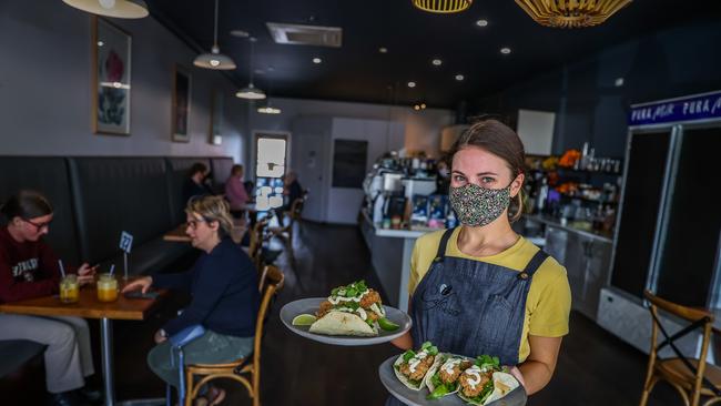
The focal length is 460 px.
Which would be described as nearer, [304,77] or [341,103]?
[304,77]

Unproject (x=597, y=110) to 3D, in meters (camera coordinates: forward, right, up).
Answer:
(6.22, 3.19, 1.25)

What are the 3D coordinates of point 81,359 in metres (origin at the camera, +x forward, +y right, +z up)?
(2.83, -1.71, -0.96)

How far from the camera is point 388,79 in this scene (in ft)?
30.1

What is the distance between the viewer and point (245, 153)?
12781 millimetres

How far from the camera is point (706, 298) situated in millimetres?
3572

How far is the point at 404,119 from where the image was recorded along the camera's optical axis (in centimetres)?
1299

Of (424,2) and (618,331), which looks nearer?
(424,2)

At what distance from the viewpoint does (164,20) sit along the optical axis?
5863 mm

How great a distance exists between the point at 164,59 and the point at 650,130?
578cm

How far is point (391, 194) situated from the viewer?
556 cm

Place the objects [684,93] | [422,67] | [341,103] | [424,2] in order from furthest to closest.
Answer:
[341,103], [422,67], [684,93], [424,2]

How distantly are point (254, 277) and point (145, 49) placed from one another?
13.7ft

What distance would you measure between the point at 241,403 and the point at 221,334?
68 centimetres

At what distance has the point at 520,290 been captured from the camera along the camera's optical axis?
1.20 meters

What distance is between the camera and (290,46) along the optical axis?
6973 millimetres

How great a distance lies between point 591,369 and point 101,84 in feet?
16.7

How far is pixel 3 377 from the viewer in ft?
7.62

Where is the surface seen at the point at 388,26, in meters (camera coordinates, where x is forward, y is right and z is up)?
(5.55, 0.34, 2.13)

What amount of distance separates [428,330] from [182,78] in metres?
6.80

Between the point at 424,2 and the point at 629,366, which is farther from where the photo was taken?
the point at 629,366

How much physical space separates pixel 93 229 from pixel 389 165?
4972mm

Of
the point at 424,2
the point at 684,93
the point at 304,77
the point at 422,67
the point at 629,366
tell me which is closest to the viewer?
the point at 424,2
